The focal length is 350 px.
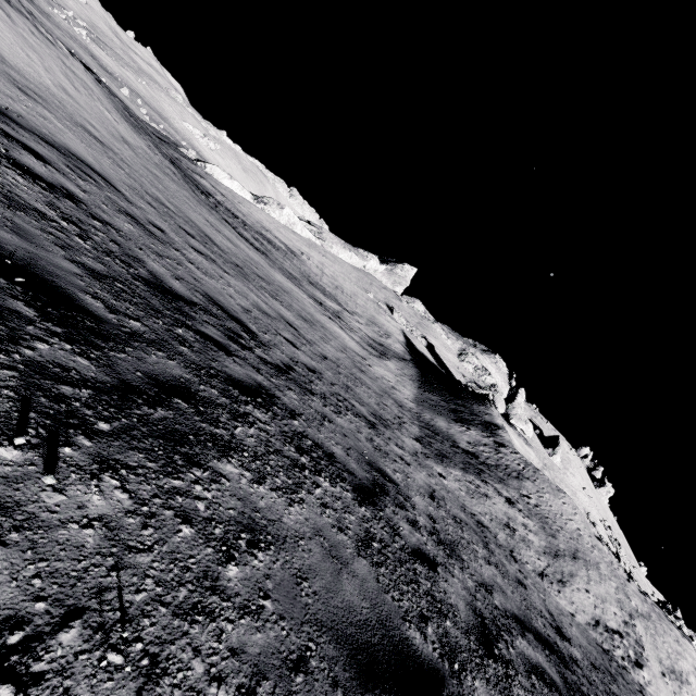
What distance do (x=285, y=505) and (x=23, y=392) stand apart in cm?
196

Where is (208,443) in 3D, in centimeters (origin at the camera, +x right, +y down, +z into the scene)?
(-110, 75, 275)

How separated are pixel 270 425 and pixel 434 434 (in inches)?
484

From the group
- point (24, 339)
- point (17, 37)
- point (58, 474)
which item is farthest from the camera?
point (17, 37)

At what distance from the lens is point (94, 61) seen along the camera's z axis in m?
75.6

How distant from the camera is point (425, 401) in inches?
765

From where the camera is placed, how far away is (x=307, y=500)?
3.32 metres

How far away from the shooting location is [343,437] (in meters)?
6.27

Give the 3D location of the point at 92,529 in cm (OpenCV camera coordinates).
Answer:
(-112, 80, 153)

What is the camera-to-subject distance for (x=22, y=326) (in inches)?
88.0

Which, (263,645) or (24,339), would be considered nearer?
(263,645)

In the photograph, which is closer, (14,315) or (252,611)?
(252,611)

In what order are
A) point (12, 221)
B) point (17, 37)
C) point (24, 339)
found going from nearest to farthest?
point (24, 339) → point (12, 221) → point (17, 37)

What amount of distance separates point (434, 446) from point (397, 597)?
1050cm

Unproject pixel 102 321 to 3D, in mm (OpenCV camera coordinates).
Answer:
(-2161, -235, 3066)

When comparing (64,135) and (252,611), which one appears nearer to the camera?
(252,611)

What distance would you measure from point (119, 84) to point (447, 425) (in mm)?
106509

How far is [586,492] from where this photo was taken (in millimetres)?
53188

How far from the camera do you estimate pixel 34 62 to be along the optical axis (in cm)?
910

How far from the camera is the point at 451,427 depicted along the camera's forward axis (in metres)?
17.5

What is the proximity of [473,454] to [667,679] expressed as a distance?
9.13m

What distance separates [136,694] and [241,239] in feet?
54.9

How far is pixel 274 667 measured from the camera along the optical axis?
1.70 m
